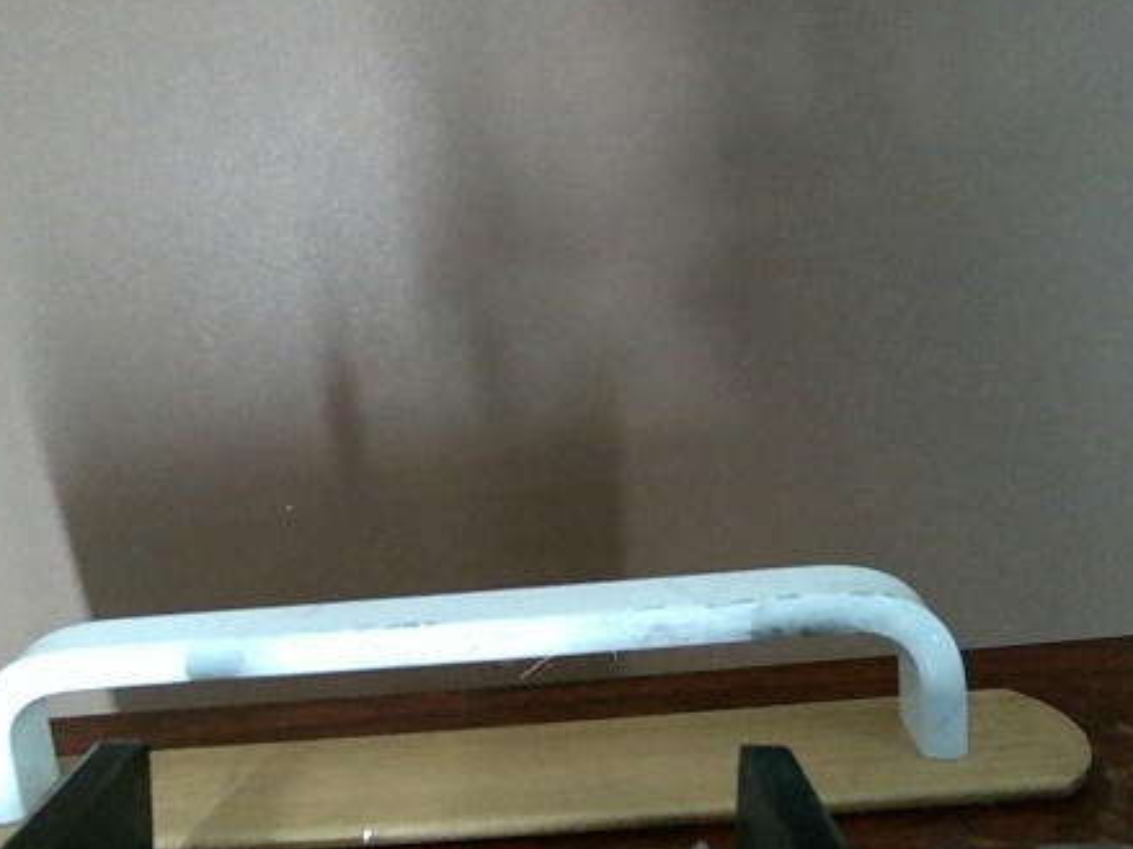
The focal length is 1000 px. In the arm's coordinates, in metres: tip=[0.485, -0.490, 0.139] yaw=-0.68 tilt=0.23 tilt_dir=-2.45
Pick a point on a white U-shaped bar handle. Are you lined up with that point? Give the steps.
White U-shaped bar handle: at (729, 607)
Where the gripper would land: (498, 447)
Offset right in the image ≈ 0.045 m
Offset up in the image ≈ 0.026 m (as if seen from straight overhead; perspective puts the point's pixel below the landing spot)
Image right, in the arm's axes = (cos(yaw), sin(yaw)) = (cos(-0.68), sin(-0.68)) = (0.778, -0.629)
Image up, in the arm's axes = (-sin(yaw), cos(yaw)) = (0.629, 0.778)
Move = offset right * image right + offset up * image up = 0.045 * (0.778, -0.629) + 0.026 * (0.629, 0.778) = (0.051, -0.008) m
Goal = tip + move = (0.485, -0.490) + (0.051, -0.008) = (0.536, -0.498) m
Length of the move = sqrt(0.051^2 + (-0.008)^2) = 0.052 m
Lined up (within 0.02 m)? 0.052 >= 0.02, so no
